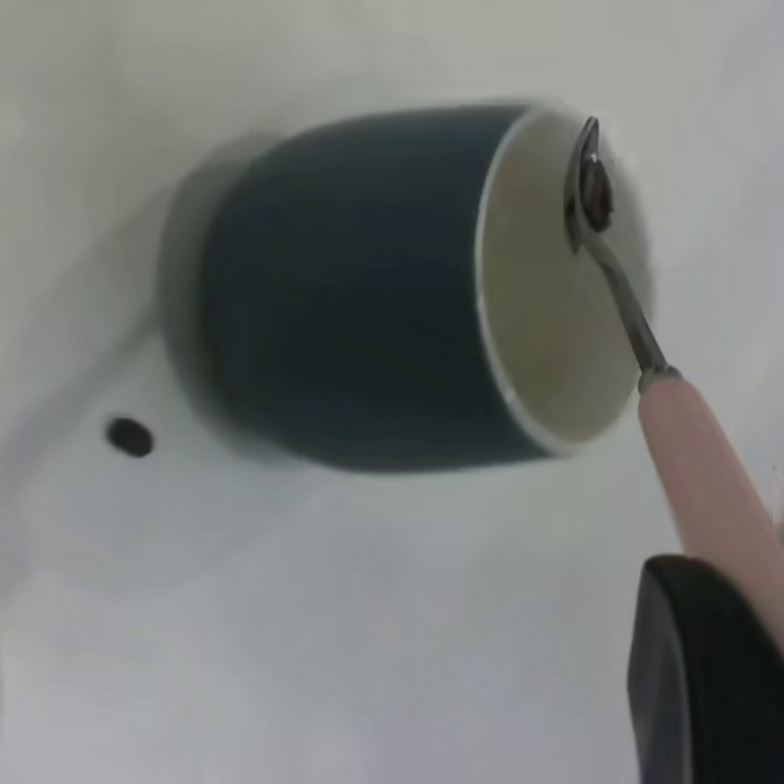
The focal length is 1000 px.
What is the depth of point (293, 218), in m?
0.242
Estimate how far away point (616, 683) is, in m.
0.435
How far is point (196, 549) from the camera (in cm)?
26.6
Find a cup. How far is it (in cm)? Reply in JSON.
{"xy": [407, 319], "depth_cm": 22.0}
